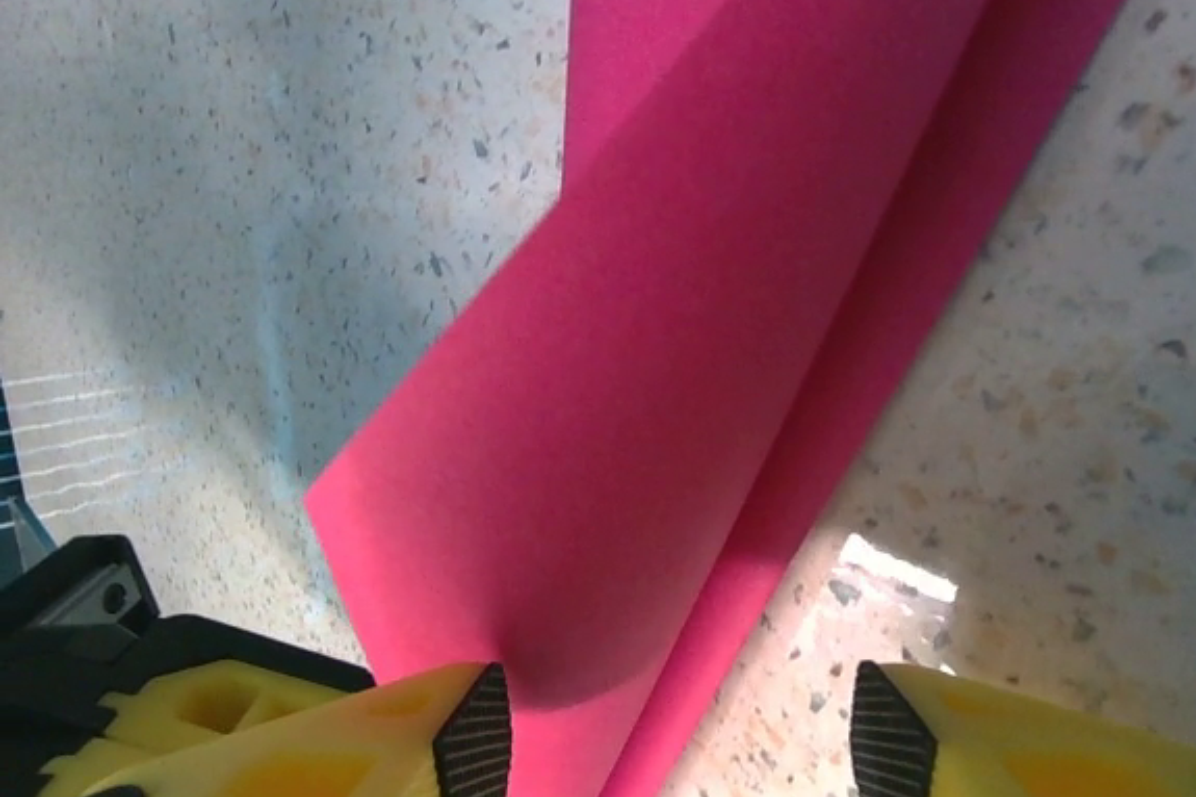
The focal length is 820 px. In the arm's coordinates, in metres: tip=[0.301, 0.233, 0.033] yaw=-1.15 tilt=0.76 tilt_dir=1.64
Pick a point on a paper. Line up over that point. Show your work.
Paper: pixel (828, 92)
Where the gripper would land: (805, 621)
Offset right in the image ≈ 0.011 m
Offset up in the image ≈ 0.066 m
Image right, in the arm's axes = (cos(yaw), sin(yaw)) = (cos(-1.15), sin(-1.15)) = (0.408, -0.913)
Image up, in the arm's axes = (-sin(yaw), cos(yaw)) = (0.913, 0.408)
Move = offset right * image right + offset up * image up = 0.011 * (0.408, -0.913) + 0.066 * (0.913, 0.408) = (0.065, 0.017) m
Target = tip + move = (0.301, 0.233) + (0.065, 0.017) = (0.366, 0.250) m
Length of the move = sqrt(0.065^2 + 0.017^2) = 0.067 m
Lined up before moving (within 0.02 m)? 0.067 >= 0.02, so no
